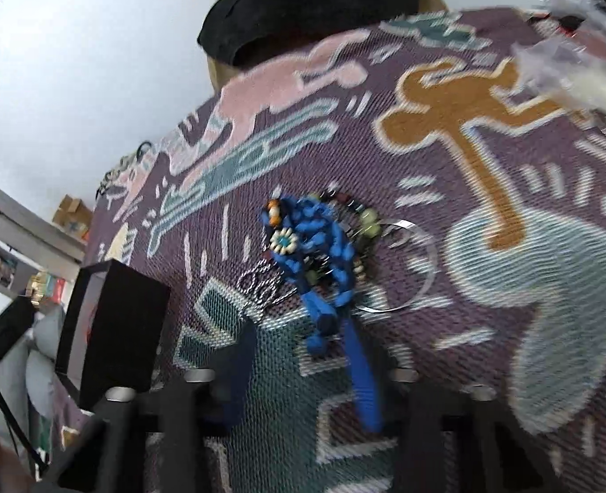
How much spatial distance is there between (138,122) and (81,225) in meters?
1.216

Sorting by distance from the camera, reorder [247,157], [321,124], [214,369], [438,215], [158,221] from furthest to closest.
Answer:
1. [158,221]
2. [247,157]
3. [321,124]
4. [438,215]
5. [214,369]

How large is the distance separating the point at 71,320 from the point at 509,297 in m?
0.346

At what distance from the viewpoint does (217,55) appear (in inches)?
16.38

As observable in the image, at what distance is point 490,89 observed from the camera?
0.150 metres

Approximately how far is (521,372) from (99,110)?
6.915ft

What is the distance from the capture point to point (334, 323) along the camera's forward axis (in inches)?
4.98

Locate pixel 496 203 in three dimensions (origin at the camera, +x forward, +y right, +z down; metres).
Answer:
(0.119, 0.103, -0.024)

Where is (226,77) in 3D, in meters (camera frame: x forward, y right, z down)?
(0.458, -0.151, -0.338)

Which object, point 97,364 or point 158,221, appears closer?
point 97,364

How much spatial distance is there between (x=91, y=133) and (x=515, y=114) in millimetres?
2198

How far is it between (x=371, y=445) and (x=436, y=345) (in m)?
0.054

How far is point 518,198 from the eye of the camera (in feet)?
0.371

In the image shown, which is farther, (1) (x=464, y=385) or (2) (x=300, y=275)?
(2) (x=300, y=275)

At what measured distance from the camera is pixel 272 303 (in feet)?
0.517

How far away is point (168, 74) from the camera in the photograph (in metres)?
1.246

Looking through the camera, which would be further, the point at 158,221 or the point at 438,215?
the point at 158,221

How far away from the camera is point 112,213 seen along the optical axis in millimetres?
400

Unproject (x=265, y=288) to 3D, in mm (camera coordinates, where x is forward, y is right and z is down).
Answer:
(165, -23, 26)

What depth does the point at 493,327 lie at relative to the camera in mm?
96

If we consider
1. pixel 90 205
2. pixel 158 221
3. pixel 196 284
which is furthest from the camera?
pixel 90 205

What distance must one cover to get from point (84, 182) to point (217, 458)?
2483 mm

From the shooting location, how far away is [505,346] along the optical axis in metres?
0.089
